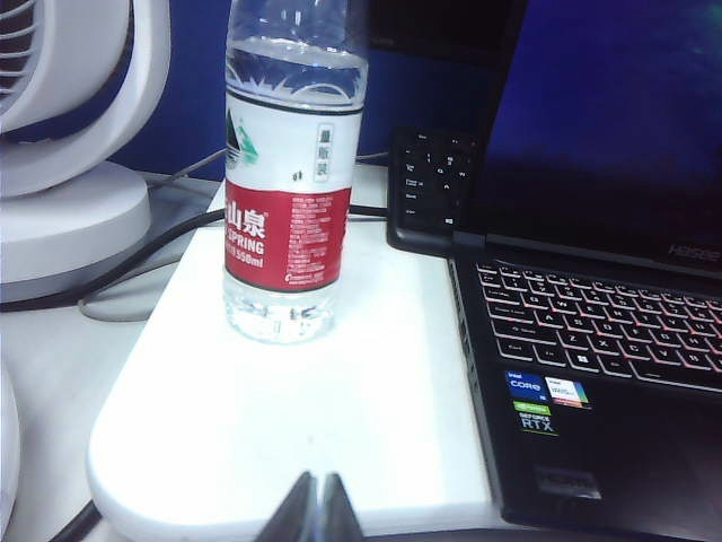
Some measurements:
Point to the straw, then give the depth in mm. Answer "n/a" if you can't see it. n/a
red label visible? Yep
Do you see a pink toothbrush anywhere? Nope
